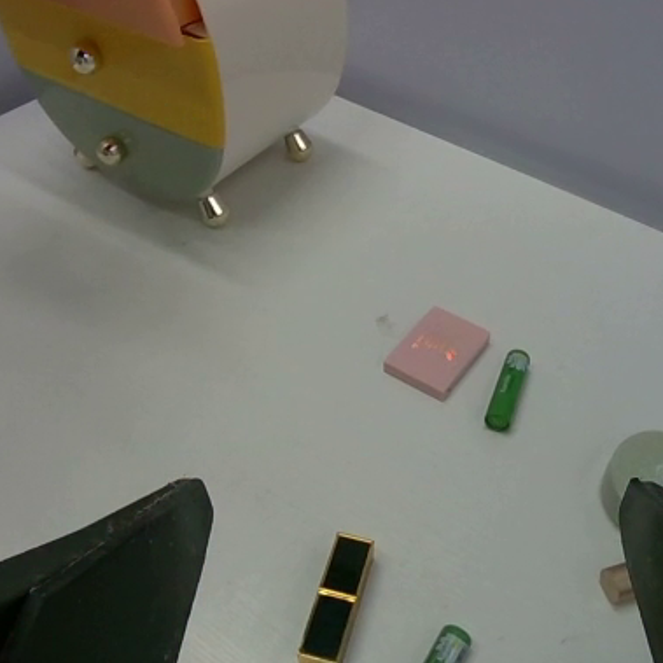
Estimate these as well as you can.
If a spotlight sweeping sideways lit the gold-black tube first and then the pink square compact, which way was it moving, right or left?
right
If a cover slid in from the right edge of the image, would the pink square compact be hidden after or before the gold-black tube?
before
